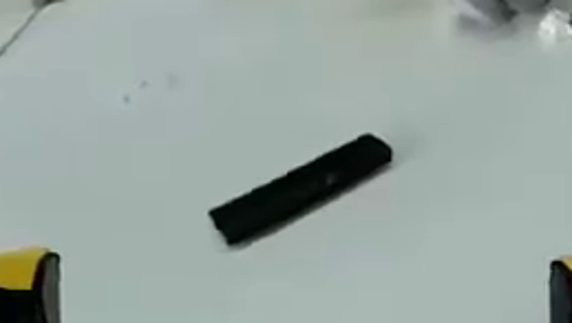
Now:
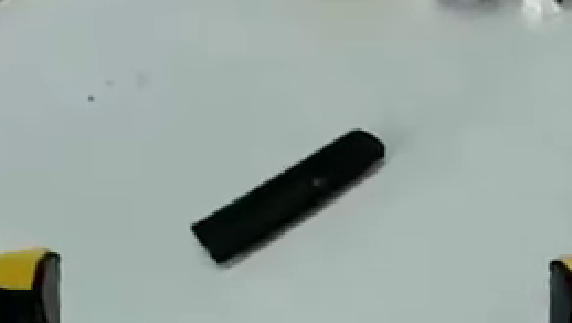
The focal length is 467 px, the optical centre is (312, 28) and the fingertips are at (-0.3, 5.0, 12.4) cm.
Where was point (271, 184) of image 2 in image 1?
[286, 178]
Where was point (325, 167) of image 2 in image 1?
[338, 164]
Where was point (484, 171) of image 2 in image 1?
[486, 177]
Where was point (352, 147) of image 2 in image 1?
[362, 149]
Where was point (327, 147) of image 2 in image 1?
[340, 148]
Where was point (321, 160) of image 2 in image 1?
[333, 159]
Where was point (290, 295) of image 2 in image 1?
[293, 278]
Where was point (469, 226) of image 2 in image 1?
[466, 226]
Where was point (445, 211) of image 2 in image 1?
[444, 211]
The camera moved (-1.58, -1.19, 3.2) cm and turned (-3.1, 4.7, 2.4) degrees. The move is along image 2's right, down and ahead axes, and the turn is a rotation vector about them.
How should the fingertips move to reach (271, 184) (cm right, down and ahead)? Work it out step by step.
In image 1: (286, 178)
Lens distortion: small
Without the rotation = (286, 178) rotated by (3.1, -4.7, -2.4) degrees = (254, 153)
Parallax in y = 153 - 184 = -31 px
Pixels from centre = 153 - 28 = 125 px
Depth = (focal length * move down - pixels from centre * move ahead) / parallax = (467 * (-1.19) - 125 * 3.2) / (-31) = (-555.73 - 400) / (-31) = -955.73 / (-31) = 30.8 cm
Right of the camera ~ -2.8 cm
Down from the camera ~ 10.8 cm
From the fingertips = (right, down, depth) - fingertips = (-2.8, 10.8, 30.8) - (-0.3, 5.0, 12.4) = (-2.5, 5.8, 18.4) cm
If I closed now, would that point be between the fingertips? no
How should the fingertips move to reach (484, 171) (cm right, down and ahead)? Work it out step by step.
In image 1: (486, 177)
Lens distortion: noticeable, but triangulation still works here
Without the rotation = (486, 177) rotated by (3.1, -4.7, -2.4) degrees = (447, 140)
Parallax in x = 447 - 484 = -37 px
Pixels from centre = 447 - 312 = 135 px
Depth = (focal length * move right - pixels from centre * move ahead) / parallax = (467 * (-1.58) - 135 * 3.2) / (-37) = (-737.86 - 432) / (-37) = -1169.86 / (-37) = 31.6 cm
Right of the camera ~ 12.7 cm
Down from the camera ~ 10.5 cm
From the fingertips = (right, down, depth) - fingertips = (12.7, 10.5, 31.6) - (-0.3, 5.0, 12.4) = (13.0, 5.5, 19.2) cm
If I closed now, would that point be between the fingertips? no
